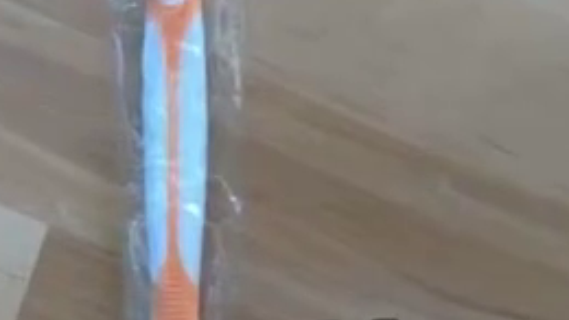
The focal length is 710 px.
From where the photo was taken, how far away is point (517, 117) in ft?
0.528

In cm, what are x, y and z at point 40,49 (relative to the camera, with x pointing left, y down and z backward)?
(5.4, -2.4, -16.2)

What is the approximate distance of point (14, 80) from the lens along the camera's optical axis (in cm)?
16.3

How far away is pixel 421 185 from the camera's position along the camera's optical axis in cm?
16.3

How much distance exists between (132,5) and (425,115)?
0.070m

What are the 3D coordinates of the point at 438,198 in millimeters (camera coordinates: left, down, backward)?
(-36, 9, -163)

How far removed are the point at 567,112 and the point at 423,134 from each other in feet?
0.108

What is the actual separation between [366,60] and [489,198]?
42 mm

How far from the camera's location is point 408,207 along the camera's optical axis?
163 millimetres

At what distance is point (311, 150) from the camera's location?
0.163 metres

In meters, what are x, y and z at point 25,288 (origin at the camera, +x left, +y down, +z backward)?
(0.061, 0.031, -0.167)

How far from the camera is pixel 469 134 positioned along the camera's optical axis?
0.530ft

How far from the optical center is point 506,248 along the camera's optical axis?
6.44 inches

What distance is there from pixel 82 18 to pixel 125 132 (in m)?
0.027

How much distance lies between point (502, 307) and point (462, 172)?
3.4 cm

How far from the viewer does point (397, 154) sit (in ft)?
0.532

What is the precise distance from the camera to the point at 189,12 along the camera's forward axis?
0.525 feet
